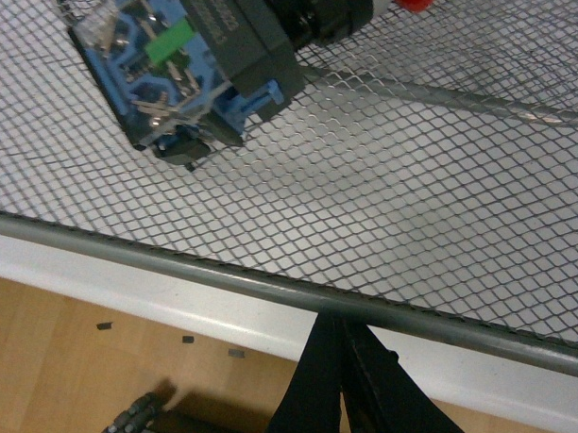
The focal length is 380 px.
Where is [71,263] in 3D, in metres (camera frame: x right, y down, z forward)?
(-0.118, 0.026, 0.202)

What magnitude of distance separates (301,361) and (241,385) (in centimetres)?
90.4

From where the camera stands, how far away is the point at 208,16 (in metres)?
0.095

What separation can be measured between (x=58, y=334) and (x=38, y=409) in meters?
0.186

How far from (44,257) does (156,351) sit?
804 millimetres

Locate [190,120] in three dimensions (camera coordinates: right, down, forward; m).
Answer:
(-0.027, -0.027, 0.104)

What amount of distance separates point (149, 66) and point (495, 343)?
10.9cm

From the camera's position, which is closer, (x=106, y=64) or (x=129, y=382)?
(x=106, y=64)

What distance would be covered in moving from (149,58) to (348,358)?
0.091 metres

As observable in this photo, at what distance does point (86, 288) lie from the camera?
200 mm

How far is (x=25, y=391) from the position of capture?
3.057 feet

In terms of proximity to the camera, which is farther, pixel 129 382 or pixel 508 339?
pixel 129 382

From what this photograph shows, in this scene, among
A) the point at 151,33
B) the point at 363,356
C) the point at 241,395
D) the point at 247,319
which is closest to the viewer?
the point at 363,356

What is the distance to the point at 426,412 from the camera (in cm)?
6.2

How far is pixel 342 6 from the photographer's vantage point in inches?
4.11

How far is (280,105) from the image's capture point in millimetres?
112

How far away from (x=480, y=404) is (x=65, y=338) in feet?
3.419

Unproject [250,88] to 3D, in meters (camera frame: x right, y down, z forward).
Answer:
(-0.010, -0.034, 0.099)

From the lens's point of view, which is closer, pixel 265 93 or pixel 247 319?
pixel 265 93

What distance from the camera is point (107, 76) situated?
0.345 feet

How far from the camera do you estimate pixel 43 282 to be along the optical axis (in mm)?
202

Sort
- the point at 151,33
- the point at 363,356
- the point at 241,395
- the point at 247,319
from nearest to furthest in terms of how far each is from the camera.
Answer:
the point at 363,356 → the point at 151,33 → the point at 247,319 → the point at 241,395

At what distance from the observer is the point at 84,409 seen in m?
0.910
